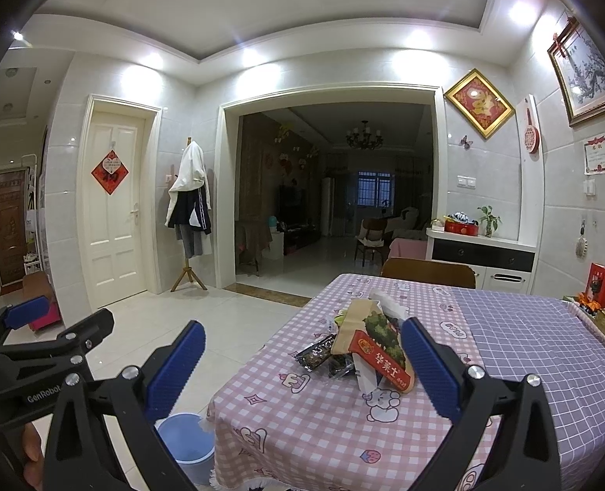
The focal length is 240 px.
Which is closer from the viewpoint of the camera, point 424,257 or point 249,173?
point 424,257

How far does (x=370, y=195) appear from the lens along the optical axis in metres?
5.813

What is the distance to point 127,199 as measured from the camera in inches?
81.24

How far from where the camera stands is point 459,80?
140.0cm

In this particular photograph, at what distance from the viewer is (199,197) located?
2.194 meters

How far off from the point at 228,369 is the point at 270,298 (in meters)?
1.206

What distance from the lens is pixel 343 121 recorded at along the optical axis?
13.643 feet

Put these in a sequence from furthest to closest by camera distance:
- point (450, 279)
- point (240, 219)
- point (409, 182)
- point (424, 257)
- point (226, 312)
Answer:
1. point (409, 182)
2. point (240, 219)
3. point (424, 257)
4. point (226, 312)
5. point (450, 279)

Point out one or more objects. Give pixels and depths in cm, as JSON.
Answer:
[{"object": "checked tablecloth", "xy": [319, 422], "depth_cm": 27.2}, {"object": "blue bin", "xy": [187, 445], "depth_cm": 63.5}]

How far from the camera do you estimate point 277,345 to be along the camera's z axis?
47.1 cm

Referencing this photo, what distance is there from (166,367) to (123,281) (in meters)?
2.826

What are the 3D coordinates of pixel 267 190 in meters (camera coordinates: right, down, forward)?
(-0.615, -0.985, 4.164)

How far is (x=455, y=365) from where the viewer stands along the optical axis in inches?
2.80

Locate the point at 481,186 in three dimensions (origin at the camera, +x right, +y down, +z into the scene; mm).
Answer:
(1438, -492, 1497)

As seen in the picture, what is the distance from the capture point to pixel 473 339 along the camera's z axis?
0.456m

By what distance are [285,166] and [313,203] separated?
1.561 m

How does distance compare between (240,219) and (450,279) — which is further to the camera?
(240,219)

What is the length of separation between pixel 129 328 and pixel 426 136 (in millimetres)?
5456
